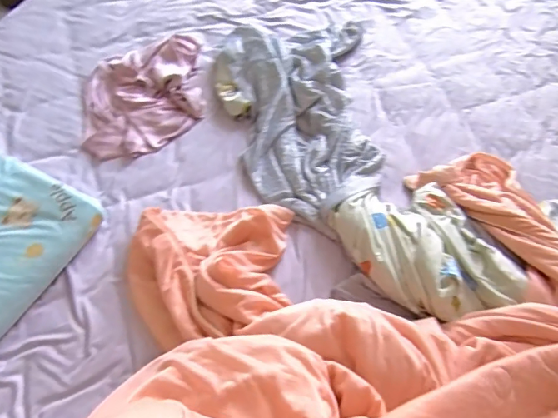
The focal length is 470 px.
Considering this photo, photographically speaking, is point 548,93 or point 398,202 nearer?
point 398,202

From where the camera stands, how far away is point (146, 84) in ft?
3.808

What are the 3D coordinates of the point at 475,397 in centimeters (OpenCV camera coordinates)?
(27.2, 26.2, 65.2)

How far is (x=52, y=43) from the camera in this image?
4.191ft

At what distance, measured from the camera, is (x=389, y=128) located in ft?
3.774

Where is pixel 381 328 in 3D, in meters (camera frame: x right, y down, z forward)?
(0.162, 0.189, 0.741)

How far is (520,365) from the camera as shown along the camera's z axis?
717 mm

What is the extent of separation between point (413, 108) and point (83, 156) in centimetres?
79.5

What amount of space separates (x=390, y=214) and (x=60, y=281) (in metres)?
0.638

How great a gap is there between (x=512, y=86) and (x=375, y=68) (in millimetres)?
366

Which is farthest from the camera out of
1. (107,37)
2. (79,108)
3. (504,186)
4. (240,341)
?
(107,37)

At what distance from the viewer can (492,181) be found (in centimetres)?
104.6

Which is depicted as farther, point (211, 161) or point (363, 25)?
point (363, 25)

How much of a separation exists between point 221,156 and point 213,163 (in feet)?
0.080

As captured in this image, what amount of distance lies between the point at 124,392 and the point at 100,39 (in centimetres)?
99.5

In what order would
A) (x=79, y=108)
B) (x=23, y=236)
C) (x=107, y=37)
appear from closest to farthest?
(x=23, y=236) → (x=79, y=108) → (x=107, y=37)

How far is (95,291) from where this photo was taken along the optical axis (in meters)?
0.866

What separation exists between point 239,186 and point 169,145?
0.654ft

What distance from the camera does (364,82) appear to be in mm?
1218

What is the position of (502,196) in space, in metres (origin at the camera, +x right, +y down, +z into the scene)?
(0.458, -0.025, 0.962)

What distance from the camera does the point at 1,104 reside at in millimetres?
1129

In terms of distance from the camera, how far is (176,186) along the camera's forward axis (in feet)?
3.328

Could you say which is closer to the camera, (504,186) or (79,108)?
(504,186)
